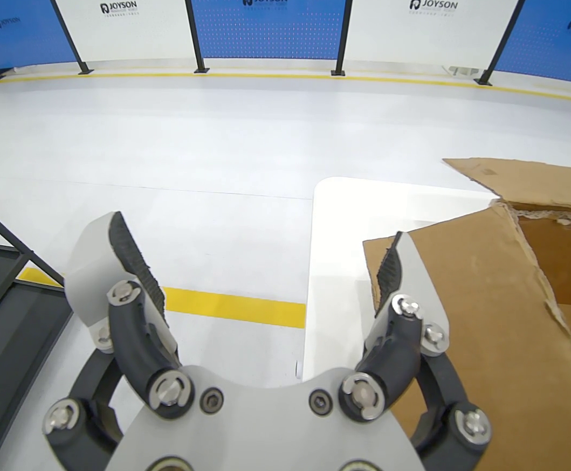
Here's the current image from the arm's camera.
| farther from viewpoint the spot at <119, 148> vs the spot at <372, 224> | the spot at <119, 148> |
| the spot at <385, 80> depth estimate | 8.3 ft |
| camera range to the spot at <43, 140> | 5.7 ft |
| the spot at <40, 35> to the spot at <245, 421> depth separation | 7.6 ft |
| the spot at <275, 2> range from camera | 7.1 ft |
